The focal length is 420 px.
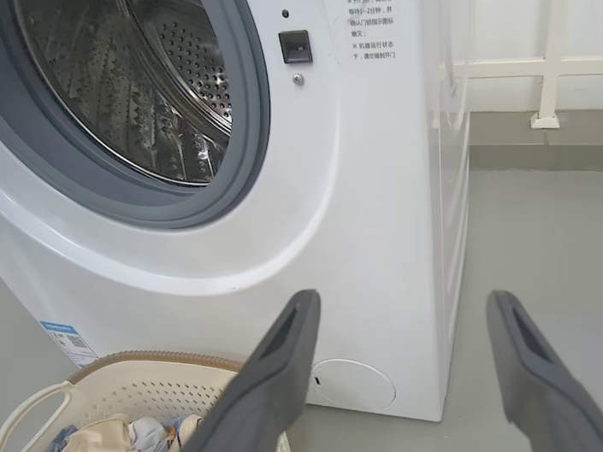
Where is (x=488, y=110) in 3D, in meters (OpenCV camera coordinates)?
(0.501, -0.315, 1.082)

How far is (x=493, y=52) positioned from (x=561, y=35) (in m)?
0.163

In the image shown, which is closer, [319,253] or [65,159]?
[319,253]

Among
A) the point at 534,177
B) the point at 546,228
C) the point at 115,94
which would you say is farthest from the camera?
the point at 534,177

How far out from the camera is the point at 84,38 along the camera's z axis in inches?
23.75

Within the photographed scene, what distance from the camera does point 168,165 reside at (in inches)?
24.76

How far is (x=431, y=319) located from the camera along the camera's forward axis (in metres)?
0.375

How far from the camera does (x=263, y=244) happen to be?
0.422 metres

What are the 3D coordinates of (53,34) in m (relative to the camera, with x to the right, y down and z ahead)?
(-0.275, -0.216, 0.533)

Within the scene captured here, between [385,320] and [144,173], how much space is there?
0.322 meters

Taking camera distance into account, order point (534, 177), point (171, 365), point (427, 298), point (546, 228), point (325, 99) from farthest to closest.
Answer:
1. point (534, 177)
2. point (546, 228)
3. point (171, 365)
4. point (427, 298)
5. point (325, 99)

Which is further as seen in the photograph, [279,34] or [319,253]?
[319,253]

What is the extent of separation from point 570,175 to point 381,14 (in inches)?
34.56

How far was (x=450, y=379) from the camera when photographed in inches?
21.15

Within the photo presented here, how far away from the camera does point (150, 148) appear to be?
2.091ft

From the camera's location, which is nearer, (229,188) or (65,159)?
(229,188)

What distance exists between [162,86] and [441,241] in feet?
1.742

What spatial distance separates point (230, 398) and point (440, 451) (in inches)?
19.17

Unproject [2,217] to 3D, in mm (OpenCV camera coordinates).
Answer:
(-318, -9, 520)

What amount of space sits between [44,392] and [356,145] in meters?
0.443

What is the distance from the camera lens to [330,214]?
349 millimetres

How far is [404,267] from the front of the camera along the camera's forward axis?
1.151 ft

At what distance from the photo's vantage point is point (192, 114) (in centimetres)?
72.4
